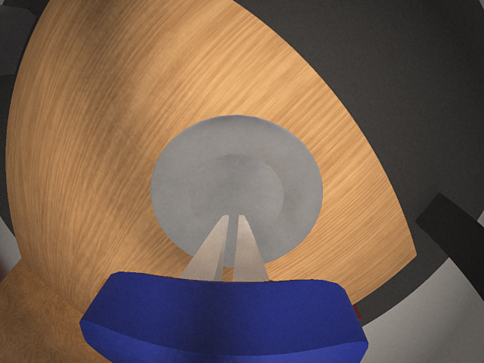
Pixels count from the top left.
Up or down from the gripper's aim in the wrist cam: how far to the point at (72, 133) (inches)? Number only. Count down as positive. -3.0
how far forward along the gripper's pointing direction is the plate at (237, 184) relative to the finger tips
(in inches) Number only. 2.5
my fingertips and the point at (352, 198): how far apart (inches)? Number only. 6.5
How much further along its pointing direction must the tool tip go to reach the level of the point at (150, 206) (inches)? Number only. 2.7
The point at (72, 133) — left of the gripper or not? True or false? True
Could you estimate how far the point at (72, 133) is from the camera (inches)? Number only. 7.0
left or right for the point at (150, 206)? left
